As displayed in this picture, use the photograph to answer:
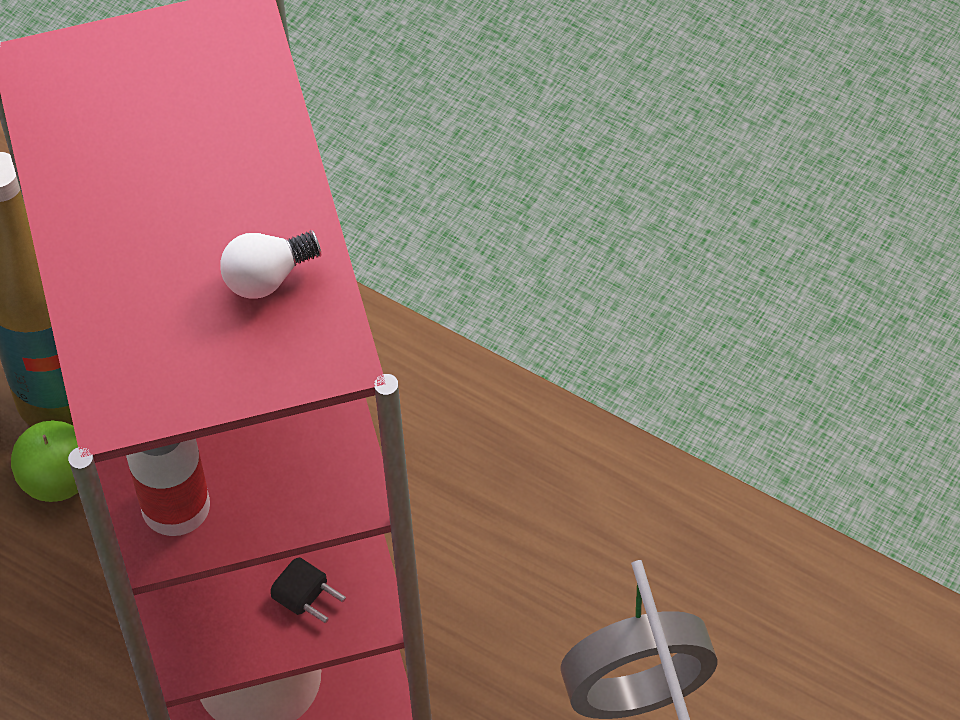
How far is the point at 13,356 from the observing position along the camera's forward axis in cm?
209.2

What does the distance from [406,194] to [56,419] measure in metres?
1.016

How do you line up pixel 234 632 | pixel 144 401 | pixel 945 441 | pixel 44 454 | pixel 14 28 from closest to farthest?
pixel 144 401, pixel 234 632, pixel 44 454, pixel 945 441, pixel 14 28

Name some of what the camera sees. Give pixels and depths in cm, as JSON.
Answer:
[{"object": "plug", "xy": [302, 588], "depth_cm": 189.1}]

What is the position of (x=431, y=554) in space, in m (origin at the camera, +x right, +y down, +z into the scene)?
(-0.036, 0.145, 2.122)

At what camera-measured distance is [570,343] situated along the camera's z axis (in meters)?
3.020

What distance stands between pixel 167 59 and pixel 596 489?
0.577m

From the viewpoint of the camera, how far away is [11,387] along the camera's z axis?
2.152m

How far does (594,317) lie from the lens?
9.959 ft

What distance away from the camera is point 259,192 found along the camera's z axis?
167.3cm

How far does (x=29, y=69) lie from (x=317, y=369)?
0.921 feet

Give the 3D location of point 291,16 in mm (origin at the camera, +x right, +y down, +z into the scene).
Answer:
(-216, -393, 3254)

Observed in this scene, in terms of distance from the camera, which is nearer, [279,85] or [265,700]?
[279,85]

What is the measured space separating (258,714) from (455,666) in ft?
0.506

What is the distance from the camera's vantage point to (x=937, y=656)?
2.068m

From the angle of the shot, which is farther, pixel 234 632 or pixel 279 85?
pixel 234 632

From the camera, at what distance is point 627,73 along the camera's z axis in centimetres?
320.0

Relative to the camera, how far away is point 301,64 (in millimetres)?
3219
